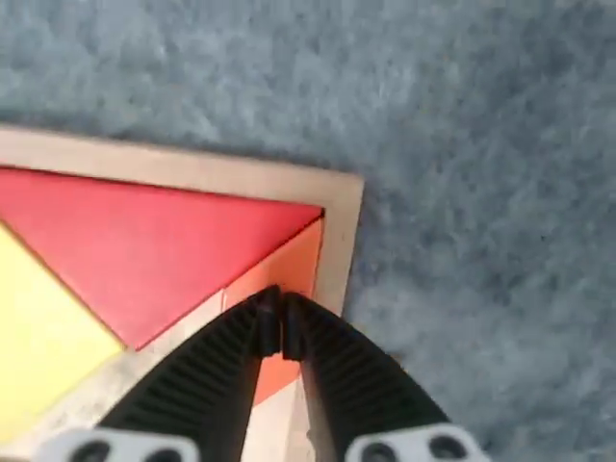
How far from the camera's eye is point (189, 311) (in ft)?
0.40

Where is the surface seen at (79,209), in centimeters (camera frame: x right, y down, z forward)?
(-6.2, -0.6, 11.3)

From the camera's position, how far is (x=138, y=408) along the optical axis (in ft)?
0.27

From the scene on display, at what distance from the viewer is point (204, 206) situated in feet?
0.37

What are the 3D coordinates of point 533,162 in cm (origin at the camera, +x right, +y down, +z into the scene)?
(5.7, -1.8, 11.5)

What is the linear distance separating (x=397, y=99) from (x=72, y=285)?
3.94 inches

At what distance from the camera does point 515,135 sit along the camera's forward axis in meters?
0.11

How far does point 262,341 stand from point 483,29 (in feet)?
0.31

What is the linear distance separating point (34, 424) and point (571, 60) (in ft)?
0.60

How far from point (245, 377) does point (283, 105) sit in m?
0.07

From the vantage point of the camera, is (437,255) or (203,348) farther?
(437,255)

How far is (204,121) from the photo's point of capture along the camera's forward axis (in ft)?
0.37

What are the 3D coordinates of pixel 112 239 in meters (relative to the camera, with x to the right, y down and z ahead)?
(-0.054, 0.002, 0.116)

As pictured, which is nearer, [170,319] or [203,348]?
[203,348]

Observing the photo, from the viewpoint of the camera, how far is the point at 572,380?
132 mm

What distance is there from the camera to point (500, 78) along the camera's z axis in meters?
0.11

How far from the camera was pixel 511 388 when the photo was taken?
133 mm

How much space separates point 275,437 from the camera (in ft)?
0.44

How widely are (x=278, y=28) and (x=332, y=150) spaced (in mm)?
32
